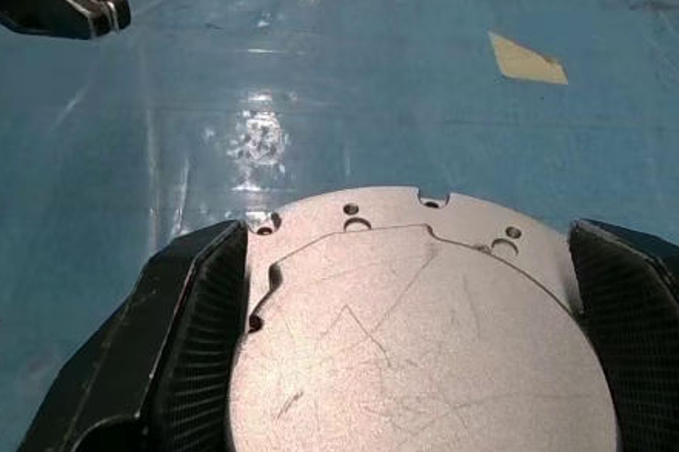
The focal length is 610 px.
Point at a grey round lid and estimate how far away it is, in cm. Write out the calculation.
Position in the image: (419, 397)
Endpoints: (231, 388), (607, 388)
Span in the image = 607 - 231 = 376 px
Physical span ~ 4.9 cm
Depth = focal length * physical span / span in the image = 610 * 4.9 / 376 = 7.9 cm
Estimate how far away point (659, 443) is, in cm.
7.2
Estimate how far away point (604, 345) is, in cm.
8.9
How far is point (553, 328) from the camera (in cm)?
8.6
